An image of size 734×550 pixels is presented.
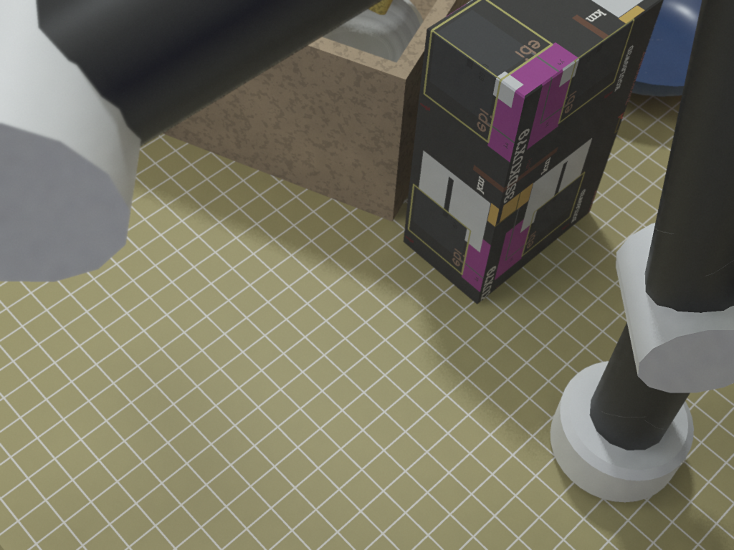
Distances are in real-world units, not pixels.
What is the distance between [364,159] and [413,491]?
0.19 meters

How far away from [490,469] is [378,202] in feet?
0.59

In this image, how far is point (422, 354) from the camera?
1.864 feet

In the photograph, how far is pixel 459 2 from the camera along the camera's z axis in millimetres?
573

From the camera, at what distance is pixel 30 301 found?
1.899 ft

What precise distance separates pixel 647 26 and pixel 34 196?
38.3 cm

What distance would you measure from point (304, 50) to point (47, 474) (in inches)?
10.26

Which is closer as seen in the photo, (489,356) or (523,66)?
(523,66)

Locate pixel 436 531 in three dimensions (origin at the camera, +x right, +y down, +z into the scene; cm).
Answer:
(3.5, 13.0, 50.8)

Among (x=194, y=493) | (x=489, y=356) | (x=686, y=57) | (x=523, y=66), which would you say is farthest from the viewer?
(x=686, y=57)

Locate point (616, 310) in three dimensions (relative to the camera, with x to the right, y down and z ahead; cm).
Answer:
(14.6, 2.1, 59.0)

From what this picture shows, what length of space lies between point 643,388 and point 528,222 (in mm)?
139

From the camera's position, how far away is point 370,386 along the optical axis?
1.821 ft

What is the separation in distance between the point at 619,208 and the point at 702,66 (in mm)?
333

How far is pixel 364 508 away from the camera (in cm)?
51.4

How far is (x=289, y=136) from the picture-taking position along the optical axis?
60.2 centimetres

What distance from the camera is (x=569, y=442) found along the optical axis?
1.659 feet

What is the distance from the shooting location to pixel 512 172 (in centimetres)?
49.6

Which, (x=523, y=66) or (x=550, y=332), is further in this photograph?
(x=550, y=332)

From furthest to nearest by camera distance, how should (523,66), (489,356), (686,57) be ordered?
(686,57)
(489,356)
(523,66)

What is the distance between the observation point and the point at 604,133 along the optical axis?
55.8 cm

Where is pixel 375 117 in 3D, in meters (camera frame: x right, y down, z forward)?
(0.005, -0.087, 0.557)
